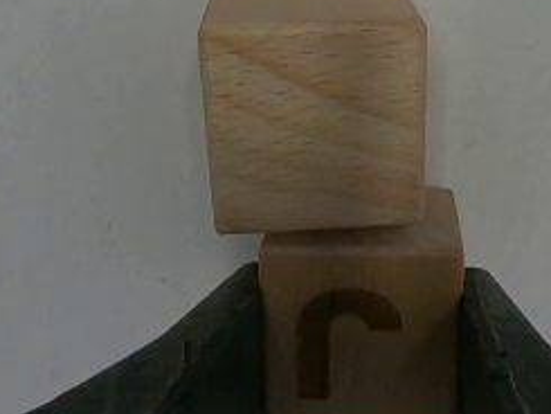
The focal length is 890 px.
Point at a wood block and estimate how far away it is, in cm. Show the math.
Pixel: (315, 66)
Endpoints: (206, 109), (427, 103)
Span in pixels = sqrt((427 - 206)**2 + (109 - 103)**2) = 221 px
Actual span ~ 2.9 cm
Distance = focal length * actual span / span in pixels = 890 * 2.9 / 221 = 11.7 cm
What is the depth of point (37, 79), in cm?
14.0
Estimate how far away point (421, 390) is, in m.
0.13
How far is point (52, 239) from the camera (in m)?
0.15
